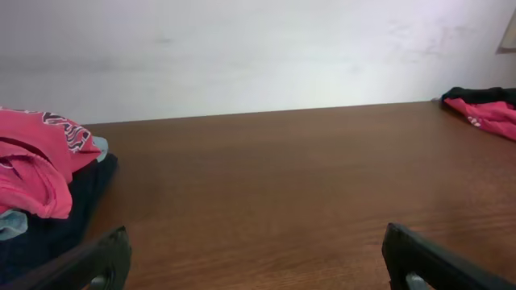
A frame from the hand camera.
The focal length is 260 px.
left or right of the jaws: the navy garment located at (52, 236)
left
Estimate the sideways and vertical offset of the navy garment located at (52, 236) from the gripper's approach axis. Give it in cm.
21.3 left and 13.1 down
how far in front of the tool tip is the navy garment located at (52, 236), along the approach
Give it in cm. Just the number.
12.8
